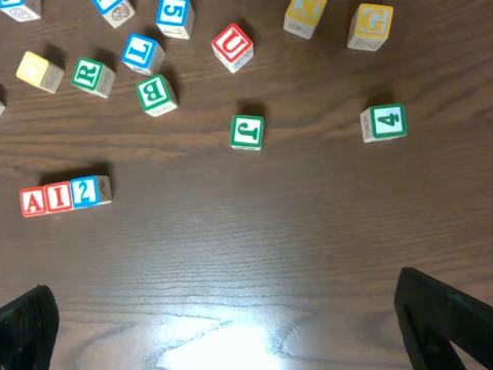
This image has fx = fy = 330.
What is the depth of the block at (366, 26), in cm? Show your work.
True size ≈ 3.4 cm
Endpoints: (351, 24), (389, 30)
Apparent size = √((389 - 351)² + (30 - 24)²) = 38 px
Depth = focal length × true size / apparent size = 330 × 3.4 / 38 = 29.5 cm
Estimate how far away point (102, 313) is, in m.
0.375
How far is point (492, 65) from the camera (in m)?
0.319
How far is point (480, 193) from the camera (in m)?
0.320
